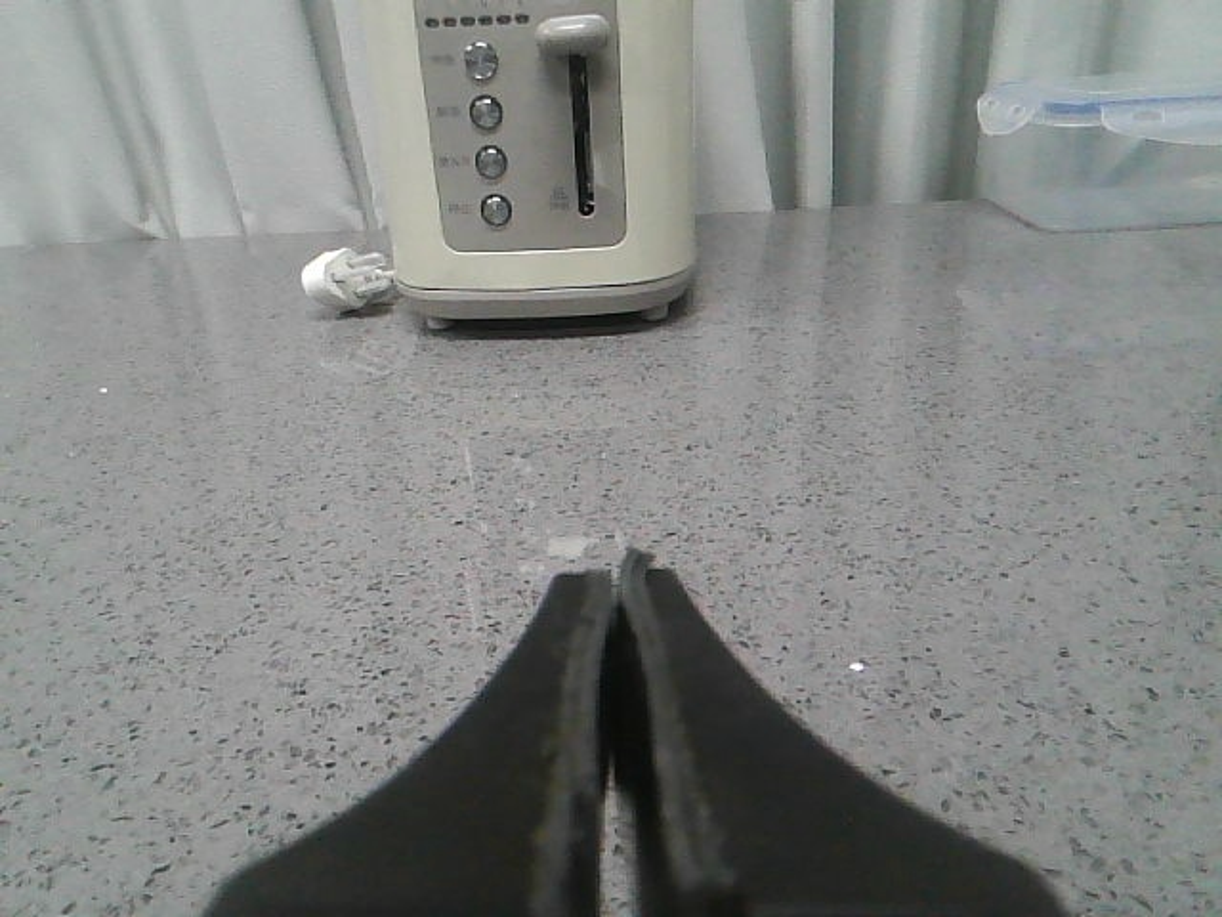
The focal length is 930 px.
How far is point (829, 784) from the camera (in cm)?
7.2
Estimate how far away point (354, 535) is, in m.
0.29
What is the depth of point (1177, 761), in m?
0.20
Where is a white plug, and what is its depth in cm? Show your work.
Position in the image: (346, 281)
Edge pixels: (342, 248), (354, 308)
Size in pixels = √((354 - 342)² + (308 - 248)²) = 61 px
Physical size ≈ 3.2 cm
Depth = focal length × physical size / size in pixels = 930 × 3.2 / 61 = 48.8 cm
